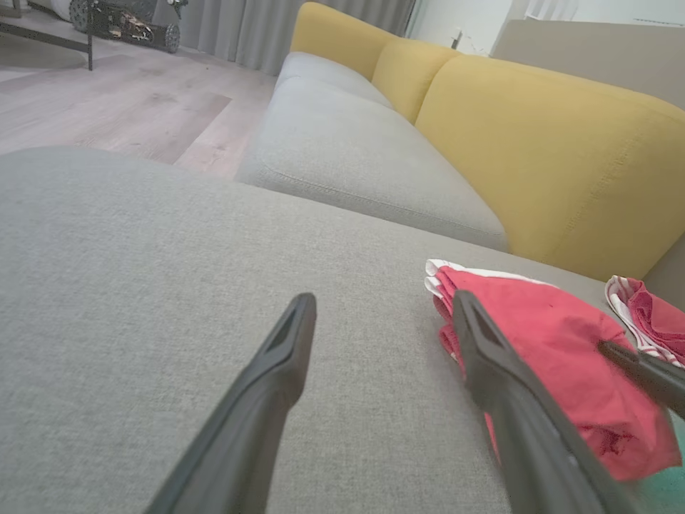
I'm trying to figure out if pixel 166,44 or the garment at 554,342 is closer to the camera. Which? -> garment at 554,342
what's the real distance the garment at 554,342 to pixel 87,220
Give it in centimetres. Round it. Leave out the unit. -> 37
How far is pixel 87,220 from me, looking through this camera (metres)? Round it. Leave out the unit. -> 0.29
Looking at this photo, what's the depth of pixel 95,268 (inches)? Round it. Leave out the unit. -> 10
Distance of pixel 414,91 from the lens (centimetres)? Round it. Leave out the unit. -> 165
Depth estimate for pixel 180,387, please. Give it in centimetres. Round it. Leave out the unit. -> 19
